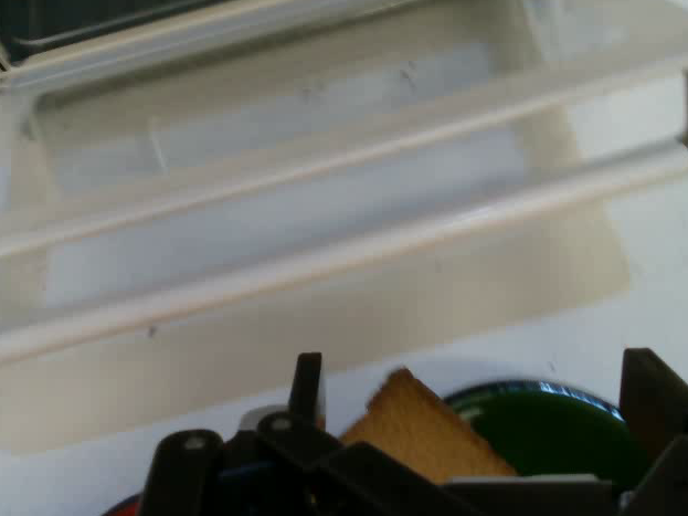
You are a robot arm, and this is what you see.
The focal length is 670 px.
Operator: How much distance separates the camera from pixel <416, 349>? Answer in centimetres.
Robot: 39.7 cm
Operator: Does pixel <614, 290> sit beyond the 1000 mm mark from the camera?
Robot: No
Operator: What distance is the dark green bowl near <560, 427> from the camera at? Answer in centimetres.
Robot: 35.7 cm
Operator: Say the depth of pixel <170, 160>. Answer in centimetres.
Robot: 48.9 cm
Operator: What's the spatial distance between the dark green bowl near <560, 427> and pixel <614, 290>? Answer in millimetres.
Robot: 95 mm
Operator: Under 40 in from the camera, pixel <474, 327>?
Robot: Yes
